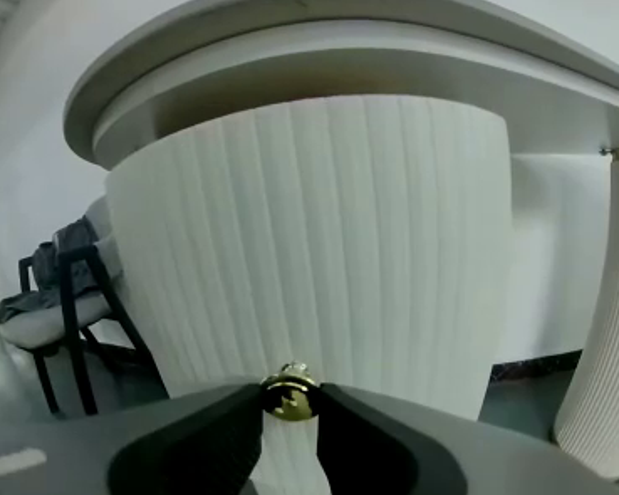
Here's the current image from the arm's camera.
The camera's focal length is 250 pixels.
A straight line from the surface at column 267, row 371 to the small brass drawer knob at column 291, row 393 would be 1.9 cm long.
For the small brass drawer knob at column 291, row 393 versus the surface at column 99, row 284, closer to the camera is the small brass drawer knob at column 291, row 393.
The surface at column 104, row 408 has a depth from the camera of 70.4 cm.
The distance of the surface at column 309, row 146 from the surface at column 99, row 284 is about 77.4 cm.
